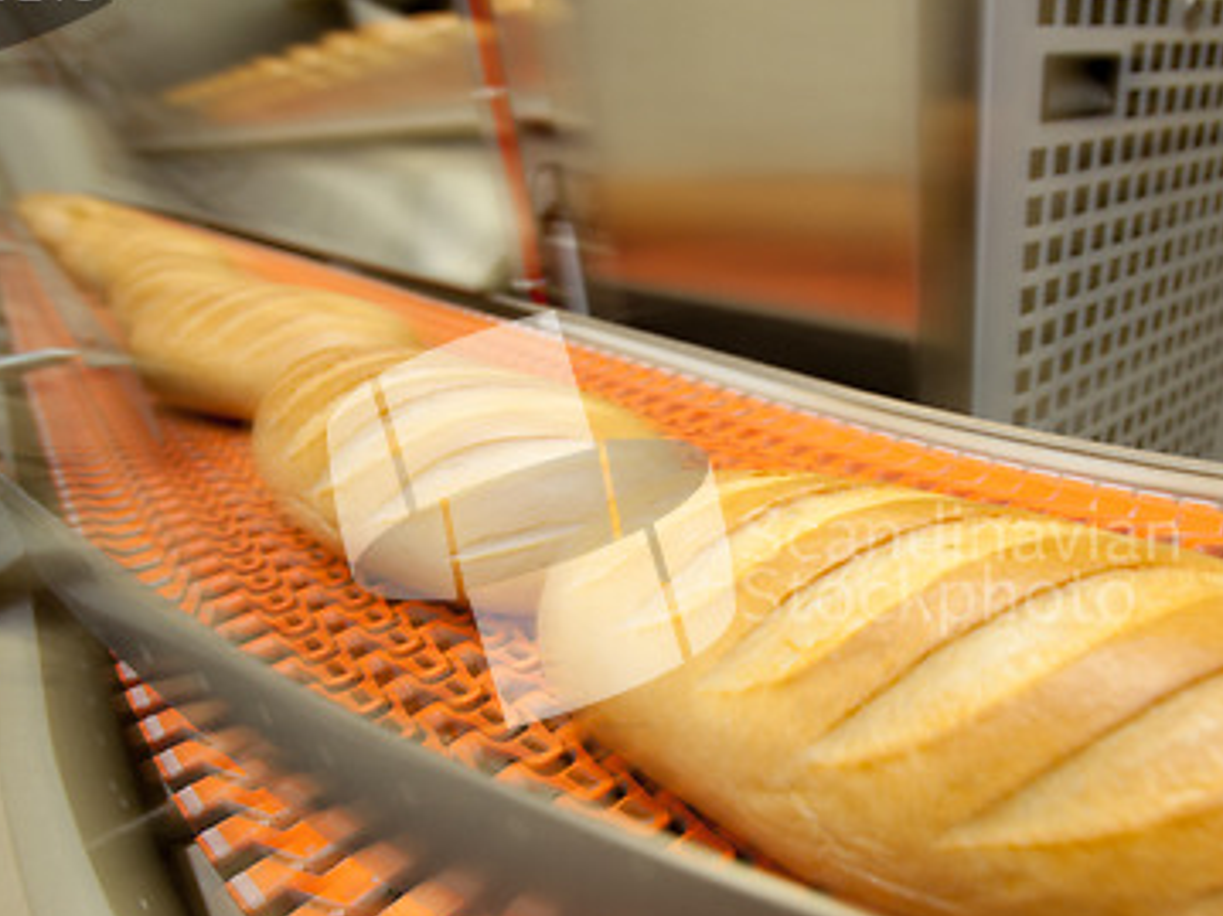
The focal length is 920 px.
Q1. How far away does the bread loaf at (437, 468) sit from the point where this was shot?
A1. Roughly 495 millimeters

